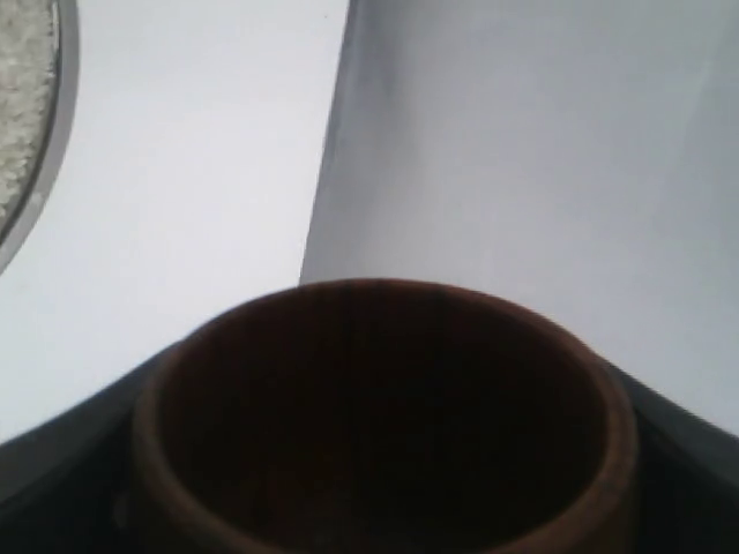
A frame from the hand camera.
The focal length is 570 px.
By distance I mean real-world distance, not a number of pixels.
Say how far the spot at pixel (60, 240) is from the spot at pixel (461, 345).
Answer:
~8.2 inches
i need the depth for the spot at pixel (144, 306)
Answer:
~12.2 inches
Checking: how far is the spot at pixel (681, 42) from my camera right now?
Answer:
~12.8 inches
